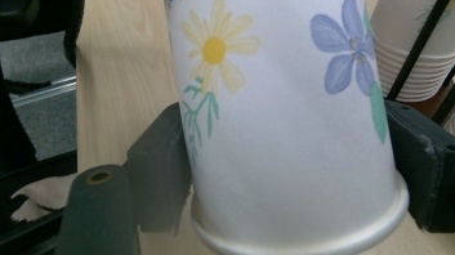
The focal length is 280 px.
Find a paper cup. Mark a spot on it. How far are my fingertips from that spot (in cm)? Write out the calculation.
Where the fingertips would meet: pixel (284, 116), depth: about 11.2 cm
Paper cup: pixel (302, 191), depth: about 6.2 cm
Ahead = object depth - fingertip depth = 6.2 - 11.2 = -5.0 cm
Right of the fingertips: about 0.0 cm
Down from the fingertips: about 1.4 cm
Total distance = sqrt(ahead^2 + right^2 + down^2) = sqrt((-5.0)^2 + 0.0^2 + 1.4^2) = 5.2 cm
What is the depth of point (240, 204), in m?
0.065
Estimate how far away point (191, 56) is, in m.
0.067
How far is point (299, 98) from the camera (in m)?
0.061
